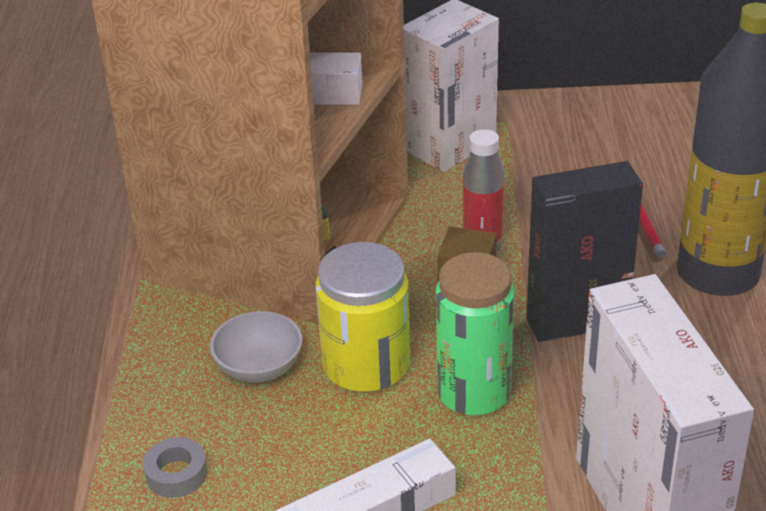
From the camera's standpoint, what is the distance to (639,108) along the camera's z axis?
172.5 centimetres

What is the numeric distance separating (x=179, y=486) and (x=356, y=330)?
8.50 inches

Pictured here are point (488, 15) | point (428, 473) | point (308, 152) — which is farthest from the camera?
point (488, 15)

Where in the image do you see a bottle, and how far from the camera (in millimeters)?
(728, 168), 1345 millimeters

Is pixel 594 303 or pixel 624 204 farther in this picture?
pixel 624 204

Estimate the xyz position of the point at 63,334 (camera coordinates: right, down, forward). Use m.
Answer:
(-0.595, 0.146, 2.572)

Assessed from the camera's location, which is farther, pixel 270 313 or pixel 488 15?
pixel 488 15

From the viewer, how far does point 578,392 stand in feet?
4.40

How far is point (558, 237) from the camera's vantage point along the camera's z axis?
4.311 ft

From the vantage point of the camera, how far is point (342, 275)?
1.29 meters

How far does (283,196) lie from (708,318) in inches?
17.87

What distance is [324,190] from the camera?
1.59 metres

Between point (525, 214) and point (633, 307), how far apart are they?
452 mm

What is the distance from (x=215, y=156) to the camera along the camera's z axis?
134.1 cm

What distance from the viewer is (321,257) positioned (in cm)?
137.1

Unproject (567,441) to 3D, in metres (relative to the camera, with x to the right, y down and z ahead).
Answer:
(0.173, 0.173, 1.290)

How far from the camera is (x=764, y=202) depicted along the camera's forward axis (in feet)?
4.52

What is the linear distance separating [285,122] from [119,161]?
1.79 meters
